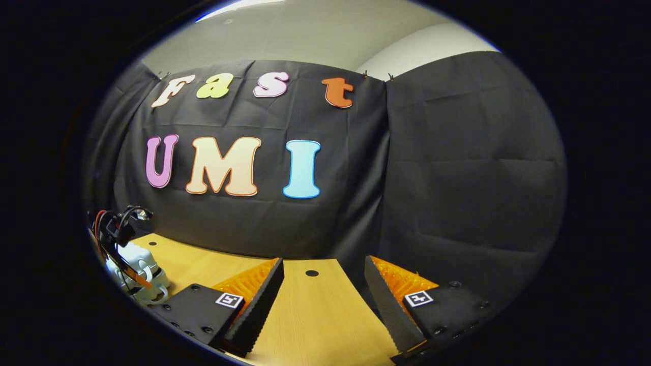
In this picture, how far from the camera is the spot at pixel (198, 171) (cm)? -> About 59.7 centimetres
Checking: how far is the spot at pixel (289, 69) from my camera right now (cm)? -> About 76.4 centimetres
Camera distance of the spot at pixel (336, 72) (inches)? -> About 33.9 inches
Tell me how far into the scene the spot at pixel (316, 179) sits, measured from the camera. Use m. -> About 0.782 metres
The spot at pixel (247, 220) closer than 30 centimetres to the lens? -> No
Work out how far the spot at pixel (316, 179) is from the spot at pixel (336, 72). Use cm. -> About 86.4 centimetres
